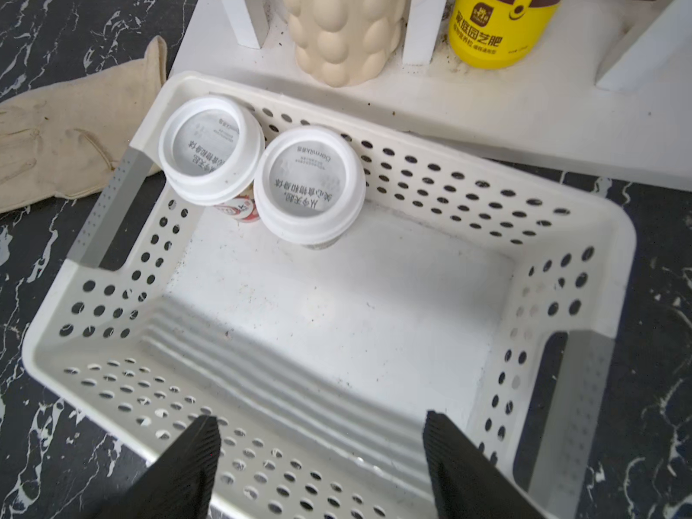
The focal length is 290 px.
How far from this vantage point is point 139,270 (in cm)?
21.4

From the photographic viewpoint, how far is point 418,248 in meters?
0.246

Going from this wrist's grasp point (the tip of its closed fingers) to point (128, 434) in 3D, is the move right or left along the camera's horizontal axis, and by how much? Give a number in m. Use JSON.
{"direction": "left", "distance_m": 0.110}

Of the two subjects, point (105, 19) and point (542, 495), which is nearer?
point (542, 495)

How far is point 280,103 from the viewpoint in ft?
0.628

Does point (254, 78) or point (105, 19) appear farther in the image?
point (105, 19)

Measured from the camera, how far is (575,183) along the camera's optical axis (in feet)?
0.838

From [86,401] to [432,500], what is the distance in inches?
9.07

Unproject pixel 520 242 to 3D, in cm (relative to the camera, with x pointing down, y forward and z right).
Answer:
(-1.1, 22.3, 12.5)

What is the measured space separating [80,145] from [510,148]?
0.407 m

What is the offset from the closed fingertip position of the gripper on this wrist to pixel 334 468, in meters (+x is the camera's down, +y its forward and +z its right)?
(0.091, 0.117, -0.001)

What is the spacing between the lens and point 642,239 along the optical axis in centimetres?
24.3

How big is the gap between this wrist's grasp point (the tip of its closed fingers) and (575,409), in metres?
0.124

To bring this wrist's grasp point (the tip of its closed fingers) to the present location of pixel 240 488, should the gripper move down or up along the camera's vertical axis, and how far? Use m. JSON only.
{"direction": "down", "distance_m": 0.064}

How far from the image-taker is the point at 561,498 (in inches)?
5.32

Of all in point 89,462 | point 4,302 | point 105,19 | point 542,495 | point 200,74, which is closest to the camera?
point 542,495

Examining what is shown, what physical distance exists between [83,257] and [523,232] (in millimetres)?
292

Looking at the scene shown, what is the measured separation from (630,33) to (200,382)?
407 millimetres

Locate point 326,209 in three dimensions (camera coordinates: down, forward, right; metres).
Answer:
(-0.028, 0.176, -0.013)

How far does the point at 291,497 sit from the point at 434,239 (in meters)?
0.195

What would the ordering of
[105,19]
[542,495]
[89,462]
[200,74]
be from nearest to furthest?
[542,495] < [200,74] < [89,462] < [105,19]

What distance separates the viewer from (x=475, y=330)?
9.05 inches

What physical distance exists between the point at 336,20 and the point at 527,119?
0.169 m

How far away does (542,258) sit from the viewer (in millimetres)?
208

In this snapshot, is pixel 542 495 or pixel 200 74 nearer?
pixel 542 495

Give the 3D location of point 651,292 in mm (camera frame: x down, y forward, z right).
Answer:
(23, 235, 225)

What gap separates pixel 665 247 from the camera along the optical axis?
241mm
